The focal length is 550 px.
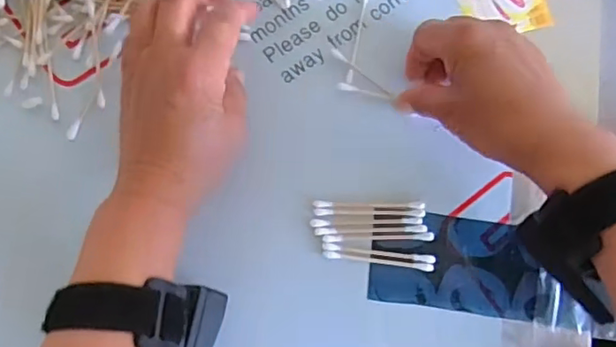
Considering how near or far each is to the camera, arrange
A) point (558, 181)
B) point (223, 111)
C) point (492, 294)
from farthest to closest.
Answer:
1. point (492, 294)
2. point (223, 111)
3. point (558, 181)

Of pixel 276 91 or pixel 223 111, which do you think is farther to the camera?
pixel 276 91

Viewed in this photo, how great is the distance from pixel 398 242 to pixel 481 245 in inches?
2.21

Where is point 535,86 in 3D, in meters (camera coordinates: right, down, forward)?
(0.118, -0.045, 0.279)

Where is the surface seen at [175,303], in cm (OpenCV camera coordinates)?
(-6.8, 6.6, 29.1)

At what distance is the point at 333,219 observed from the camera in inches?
14.41

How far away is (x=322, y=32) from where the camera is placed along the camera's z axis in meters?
0.389

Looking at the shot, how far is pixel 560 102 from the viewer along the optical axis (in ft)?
0.894

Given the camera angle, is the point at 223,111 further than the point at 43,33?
No

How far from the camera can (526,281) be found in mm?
363

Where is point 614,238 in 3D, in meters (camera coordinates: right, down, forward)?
(0.142, 0.030, 0.254)

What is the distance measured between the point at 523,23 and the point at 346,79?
0.135 meters

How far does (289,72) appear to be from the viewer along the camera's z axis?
0.385 metres

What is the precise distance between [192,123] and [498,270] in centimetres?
22.0

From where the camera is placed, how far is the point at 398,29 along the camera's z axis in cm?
38.8

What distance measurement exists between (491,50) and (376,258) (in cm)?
15.2

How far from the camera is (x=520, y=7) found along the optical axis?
389 mm

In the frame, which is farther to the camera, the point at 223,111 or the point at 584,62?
the point at 584,62

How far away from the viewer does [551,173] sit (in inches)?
10.89

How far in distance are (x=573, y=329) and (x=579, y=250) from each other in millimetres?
108

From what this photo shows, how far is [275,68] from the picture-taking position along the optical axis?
1.262 ft

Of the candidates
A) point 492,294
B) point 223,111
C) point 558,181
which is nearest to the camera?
point 558,181

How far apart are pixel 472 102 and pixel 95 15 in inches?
10.15
